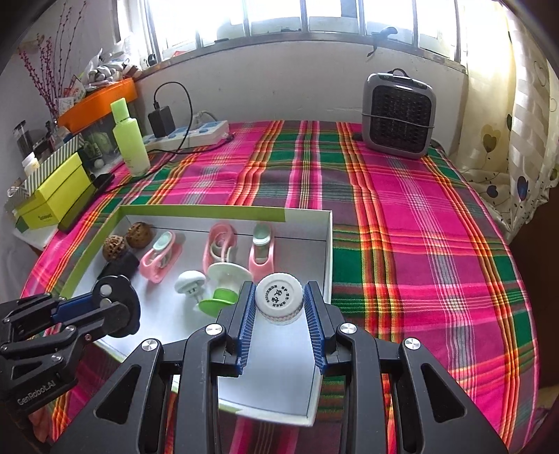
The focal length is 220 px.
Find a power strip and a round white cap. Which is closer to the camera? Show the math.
Power strip: pixel (212, 133), depth ≈ 36.0 cm
Round white cap: pixel (278, 295), depth ≈ 11.1 cm
Compare the depths: 11.1 < 36.0
Closer: round white cap
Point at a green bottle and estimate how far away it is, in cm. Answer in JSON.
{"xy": [126, 133], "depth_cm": 27.7}
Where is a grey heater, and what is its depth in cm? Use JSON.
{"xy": [398, 104], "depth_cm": 23.5}
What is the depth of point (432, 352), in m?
0.109
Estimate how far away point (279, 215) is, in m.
0.176
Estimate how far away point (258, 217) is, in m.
0.182
